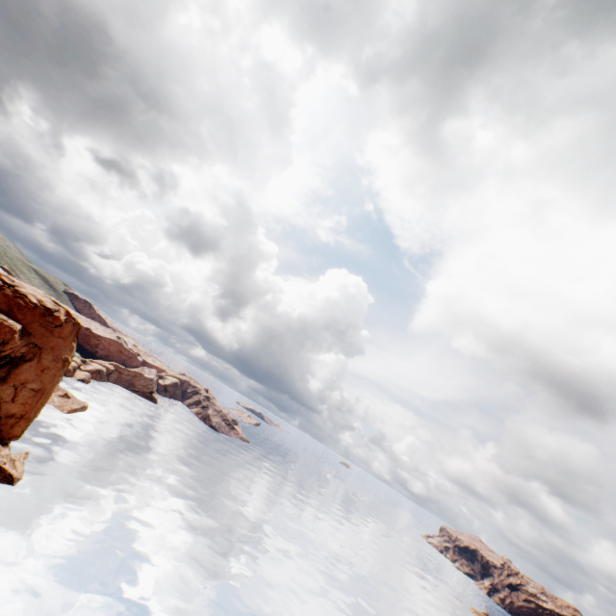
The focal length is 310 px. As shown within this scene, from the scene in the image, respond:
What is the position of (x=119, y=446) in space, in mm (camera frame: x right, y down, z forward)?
(-39291, 28840, 64312)

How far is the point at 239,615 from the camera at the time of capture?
38.3 meters

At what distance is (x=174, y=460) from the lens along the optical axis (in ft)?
243

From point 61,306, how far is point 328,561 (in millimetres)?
75250

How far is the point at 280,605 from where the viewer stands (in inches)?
1761

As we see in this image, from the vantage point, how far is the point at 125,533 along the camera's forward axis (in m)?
40.5

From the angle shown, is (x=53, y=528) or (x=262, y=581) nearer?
(x=53, y=528)

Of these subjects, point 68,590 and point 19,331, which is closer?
point 68,590

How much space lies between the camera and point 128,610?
30.4m

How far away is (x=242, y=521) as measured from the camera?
63812 mm

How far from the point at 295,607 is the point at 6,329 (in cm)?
5676

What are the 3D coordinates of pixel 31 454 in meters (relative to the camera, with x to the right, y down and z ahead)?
(-40.37, 21.42, 44.94)

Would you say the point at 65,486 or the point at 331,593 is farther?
the point at 331,593

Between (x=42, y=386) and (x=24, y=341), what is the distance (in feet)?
27.9

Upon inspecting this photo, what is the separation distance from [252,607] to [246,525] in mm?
23533

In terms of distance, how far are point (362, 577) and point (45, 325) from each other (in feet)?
275

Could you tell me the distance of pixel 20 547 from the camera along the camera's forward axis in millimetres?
30328

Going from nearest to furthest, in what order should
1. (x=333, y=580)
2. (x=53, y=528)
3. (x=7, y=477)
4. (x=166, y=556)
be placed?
(x=53, y=528)
(x=7, y=477)
(x=166, y=556)
(x=333, y=580)

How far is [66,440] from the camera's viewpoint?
178 feet

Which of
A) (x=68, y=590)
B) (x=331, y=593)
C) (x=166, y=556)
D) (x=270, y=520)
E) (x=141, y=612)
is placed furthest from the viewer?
(x=270, y=520)

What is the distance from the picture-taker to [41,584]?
92.0 ft

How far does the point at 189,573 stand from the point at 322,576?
3344 cm

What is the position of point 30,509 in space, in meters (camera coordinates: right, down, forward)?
(-31.89, 23.16, 35.38)
